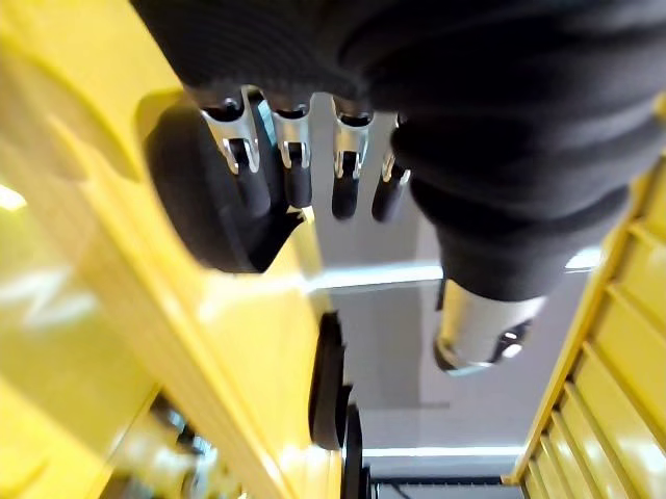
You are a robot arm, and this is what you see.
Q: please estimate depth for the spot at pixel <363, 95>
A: Roughly 8 cm
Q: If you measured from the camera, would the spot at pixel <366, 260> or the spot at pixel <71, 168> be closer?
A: The spot at pixel <71, 168>
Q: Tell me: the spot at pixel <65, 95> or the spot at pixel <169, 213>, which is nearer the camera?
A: The spot at pixel <65, 95>
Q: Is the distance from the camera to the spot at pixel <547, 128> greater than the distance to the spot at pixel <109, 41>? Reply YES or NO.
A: NO
